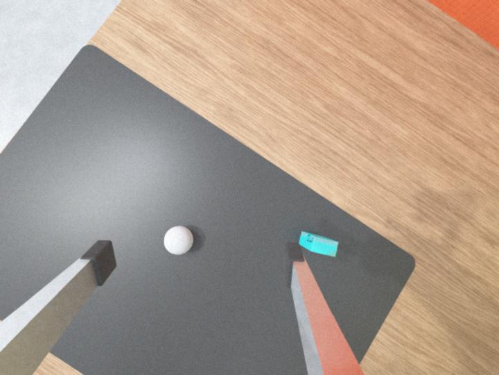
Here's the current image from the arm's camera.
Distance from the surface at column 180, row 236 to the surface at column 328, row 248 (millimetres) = 211
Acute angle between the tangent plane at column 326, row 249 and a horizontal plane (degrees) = 0
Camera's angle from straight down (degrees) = 5
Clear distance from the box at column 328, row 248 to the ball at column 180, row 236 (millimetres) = 170
